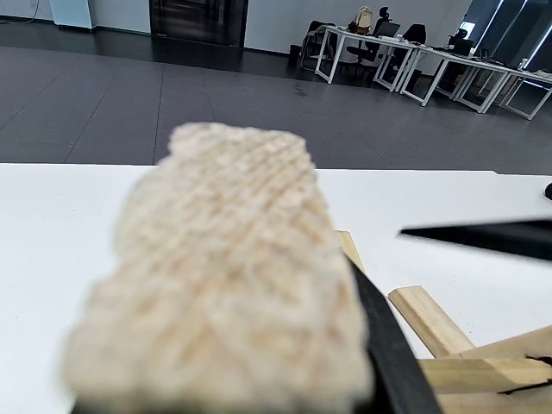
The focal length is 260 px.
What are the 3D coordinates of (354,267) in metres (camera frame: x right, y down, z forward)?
(0.020, 0.013, 0.064)

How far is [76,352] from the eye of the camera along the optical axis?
5.3 centimetres

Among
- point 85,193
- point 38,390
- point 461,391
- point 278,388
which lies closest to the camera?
point 278,388

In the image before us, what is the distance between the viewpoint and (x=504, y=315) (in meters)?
0.291

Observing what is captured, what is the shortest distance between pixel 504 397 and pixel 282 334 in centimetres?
14.1

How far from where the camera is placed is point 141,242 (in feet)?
0.206

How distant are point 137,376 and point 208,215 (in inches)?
1.41

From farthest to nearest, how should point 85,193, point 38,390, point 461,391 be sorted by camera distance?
point 85,193 → point 38,390 → point 461,391

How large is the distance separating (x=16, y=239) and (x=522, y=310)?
0.541 m

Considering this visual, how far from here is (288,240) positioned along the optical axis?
6.4cm

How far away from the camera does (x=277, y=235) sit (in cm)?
6.4

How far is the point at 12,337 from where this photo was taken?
0.188 meters

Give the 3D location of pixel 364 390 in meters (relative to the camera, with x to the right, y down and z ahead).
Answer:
(0.017, 0.033, 0.049)

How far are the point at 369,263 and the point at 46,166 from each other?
0.408 m

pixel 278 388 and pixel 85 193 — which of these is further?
pixel 85 193

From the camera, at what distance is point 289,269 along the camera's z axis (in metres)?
0.062

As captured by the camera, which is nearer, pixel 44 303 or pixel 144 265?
pixel 144 265

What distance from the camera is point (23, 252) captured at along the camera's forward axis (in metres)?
0.237

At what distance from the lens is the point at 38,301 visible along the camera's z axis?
0.210 m

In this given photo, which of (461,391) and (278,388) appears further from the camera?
(461,391)

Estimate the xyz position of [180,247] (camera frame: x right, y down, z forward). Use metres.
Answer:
(-0.021, 0.008, 0.061)

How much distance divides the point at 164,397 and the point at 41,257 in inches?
10.47

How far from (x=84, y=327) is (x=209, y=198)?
0.038 metres
